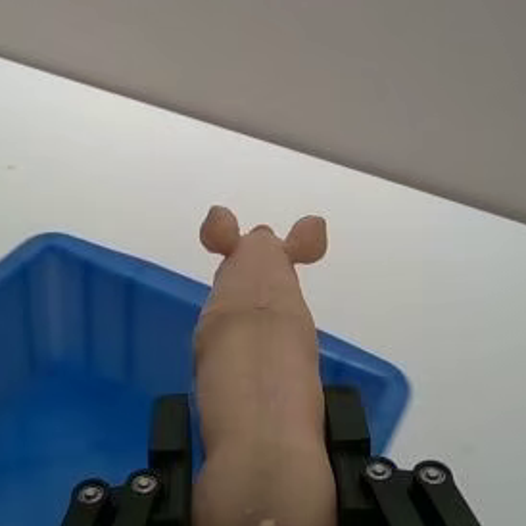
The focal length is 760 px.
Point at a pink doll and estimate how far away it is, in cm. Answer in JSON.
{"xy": [256, 340], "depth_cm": 16.3}
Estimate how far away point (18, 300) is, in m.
0.33
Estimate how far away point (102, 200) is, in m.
0.50
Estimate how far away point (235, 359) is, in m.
0.16
